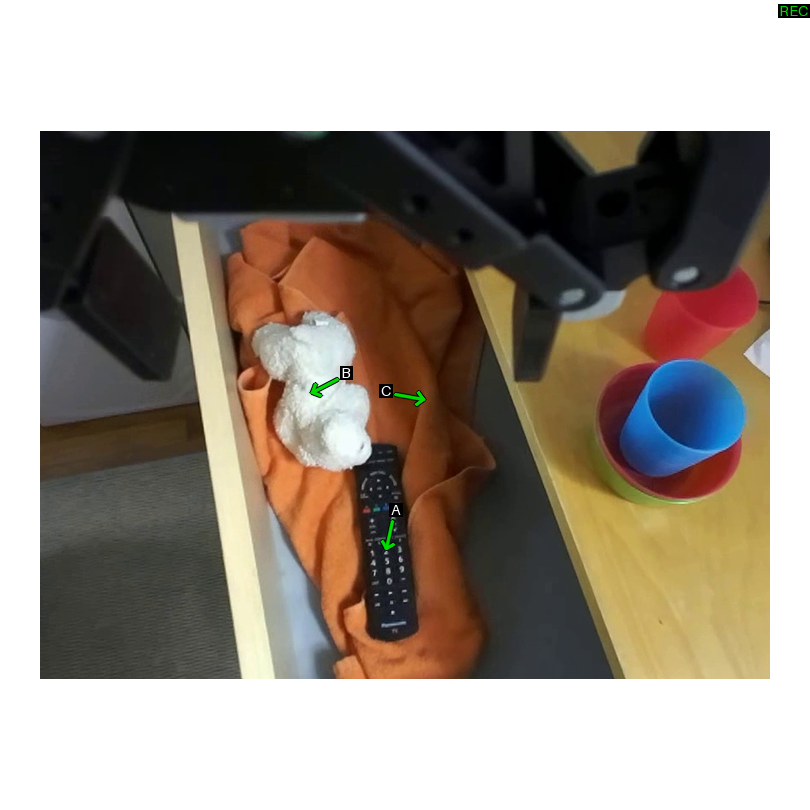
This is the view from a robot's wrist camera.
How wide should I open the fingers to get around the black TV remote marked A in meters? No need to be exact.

Probably around 0.05 meters.

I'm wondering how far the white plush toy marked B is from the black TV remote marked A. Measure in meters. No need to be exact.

~0.18 meters

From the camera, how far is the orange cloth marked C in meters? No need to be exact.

Its depth is about 0.73 meters.

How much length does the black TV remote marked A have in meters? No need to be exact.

It measures roughly 0.21 meters.

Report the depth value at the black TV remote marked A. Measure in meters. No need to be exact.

It's 0.66 meters away.

